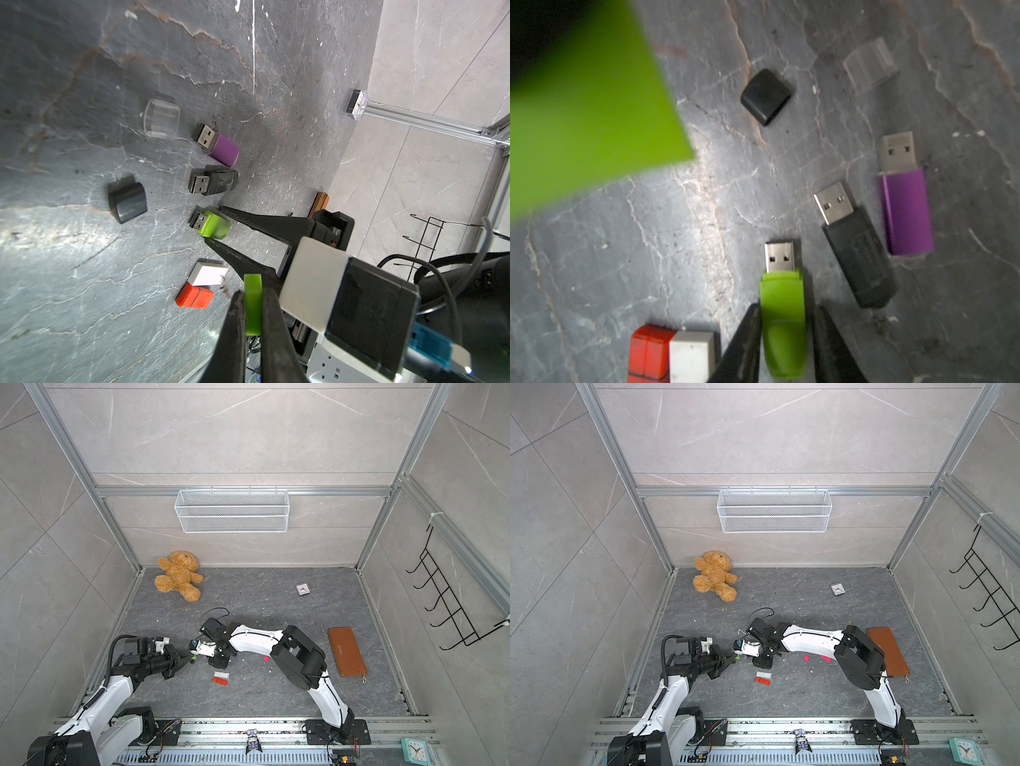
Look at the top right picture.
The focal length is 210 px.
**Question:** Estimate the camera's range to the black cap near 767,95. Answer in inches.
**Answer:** 3.4

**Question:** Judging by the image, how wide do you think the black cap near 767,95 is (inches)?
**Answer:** 0.6

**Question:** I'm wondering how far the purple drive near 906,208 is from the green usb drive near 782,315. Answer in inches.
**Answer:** 2.5

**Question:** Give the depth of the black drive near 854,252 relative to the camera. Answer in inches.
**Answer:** 3.4

